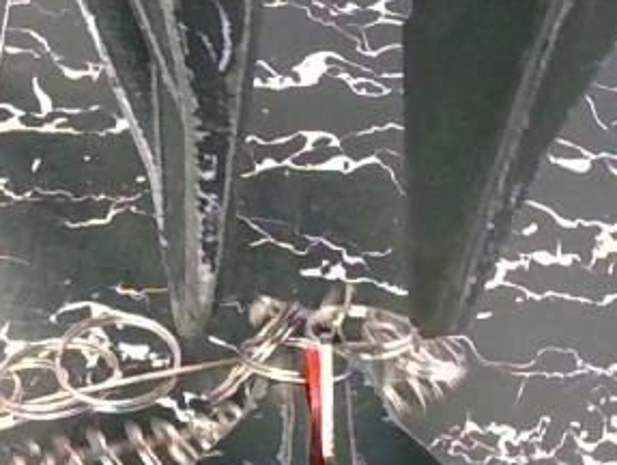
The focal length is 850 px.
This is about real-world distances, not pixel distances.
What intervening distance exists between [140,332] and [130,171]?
0.088 metres

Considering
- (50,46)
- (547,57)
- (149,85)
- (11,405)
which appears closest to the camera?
(547,57)

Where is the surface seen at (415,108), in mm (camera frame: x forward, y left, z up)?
(158, -20, 23)

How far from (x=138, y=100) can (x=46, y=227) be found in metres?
0.306

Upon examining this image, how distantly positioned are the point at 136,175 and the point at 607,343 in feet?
1.001

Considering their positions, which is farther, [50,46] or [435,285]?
[50,46]

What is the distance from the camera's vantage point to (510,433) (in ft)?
1.580

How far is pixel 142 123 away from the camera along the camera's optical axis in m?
0.146

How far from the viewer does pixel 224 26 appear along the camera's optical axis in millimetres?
109

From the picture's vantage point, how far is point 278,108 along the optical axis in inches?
19.59

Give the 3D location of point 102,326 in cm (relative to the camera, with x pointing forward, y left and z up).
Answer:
(42.7, 10.4, -4.7)

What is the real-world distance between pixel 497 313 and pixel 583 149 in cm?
14.0

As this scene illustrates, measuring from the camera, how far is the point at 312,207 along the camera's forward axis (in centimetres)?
48.5

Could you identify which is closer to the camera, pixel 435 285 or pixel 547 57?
pixel 547 57

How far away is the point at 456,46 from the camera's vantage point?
5.67 inches

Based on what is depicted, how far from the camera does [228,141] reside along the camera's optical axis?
0.387ft

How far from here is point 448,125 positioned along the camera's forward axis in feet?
0.478

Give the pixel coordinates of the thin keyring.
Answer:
(280, 345)
